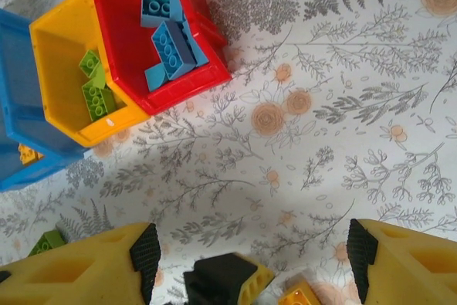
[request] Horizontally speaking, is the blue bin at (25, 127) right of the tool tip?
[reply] no
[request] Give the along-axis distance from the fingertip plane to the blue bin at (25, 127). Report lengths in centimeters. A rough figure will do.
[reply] about 26 cm
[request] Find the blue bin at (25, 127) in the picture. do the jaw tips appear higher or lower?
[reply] lower
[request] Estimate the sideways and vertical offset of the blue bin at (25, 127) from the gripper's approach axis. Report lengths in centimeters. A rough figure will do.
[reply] 28 cm to the left and 9 cm down
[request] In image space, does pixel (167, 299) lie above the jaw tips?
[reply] no
